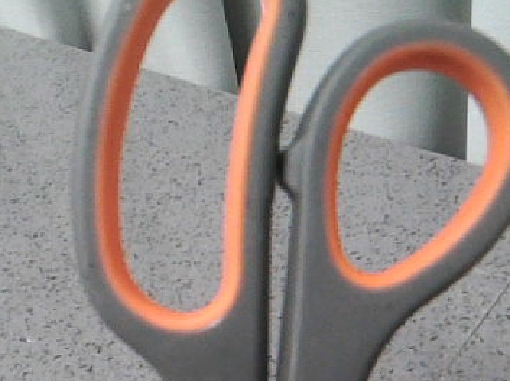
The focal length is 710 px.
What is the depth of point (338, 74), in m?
0.106
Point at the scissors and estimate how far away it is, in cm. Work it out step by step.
Pixel: (343, 308)
Endpoints: (74, 176), (411, 313)
Size in pixels = √((411 - 74)² + (313 - 176)²) = 364 px
Physical size ≈ 5.8 cm
Distance = focal length × physical size / size in pixels = 710 × 5.8 / 364 = 11.3 cm
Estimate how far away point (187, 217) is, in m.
0.356
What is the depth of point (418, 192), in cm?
35.0
